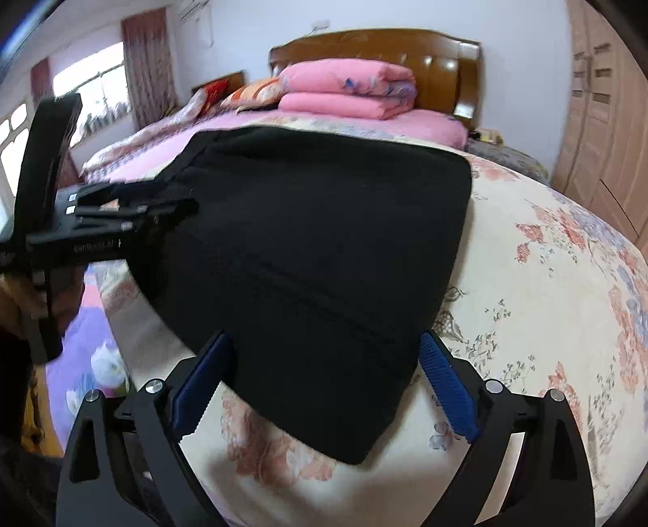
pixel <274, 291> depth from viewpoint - 12.1 cm
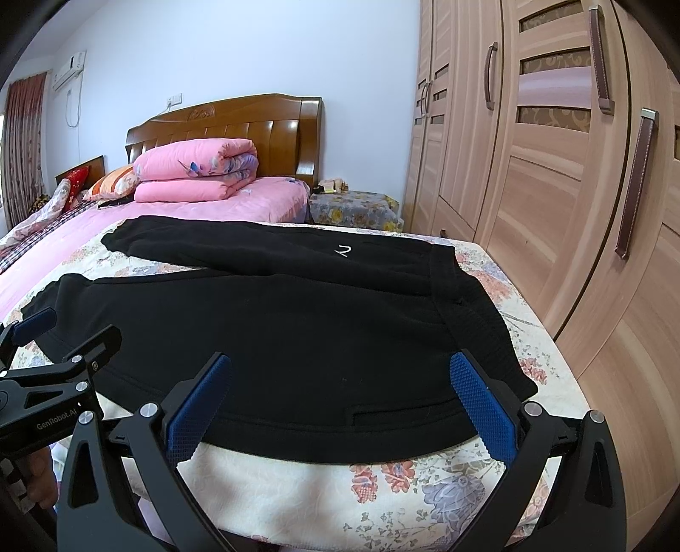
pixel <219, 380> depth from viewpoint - 9.6 cm
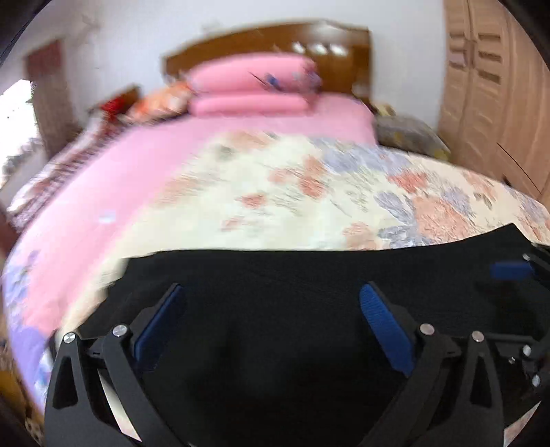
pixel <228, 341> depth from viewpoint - 15.2 cm
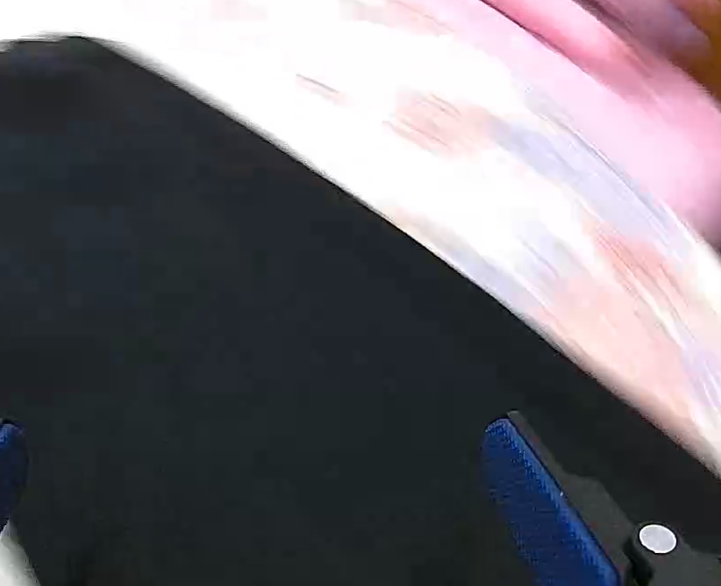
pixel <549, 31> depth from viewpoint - 93.4 cm
